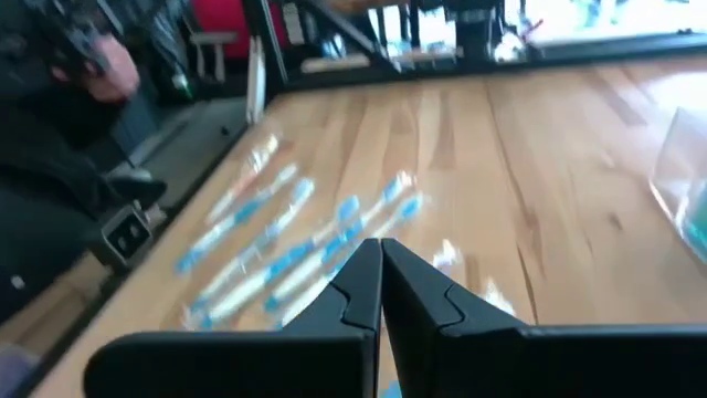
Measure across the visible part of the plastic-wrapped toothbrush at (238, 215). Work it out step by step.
Physical size ≈ 18.4 cm
Opposite edges: (177, 269), (296, 166)
Apparent size = √((296 - 177)² + (269 - 166)²) = 157 px
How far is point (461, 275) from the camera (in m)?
0.29
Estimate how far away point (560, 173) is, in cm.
37.2
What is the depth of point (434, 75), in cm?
62.5
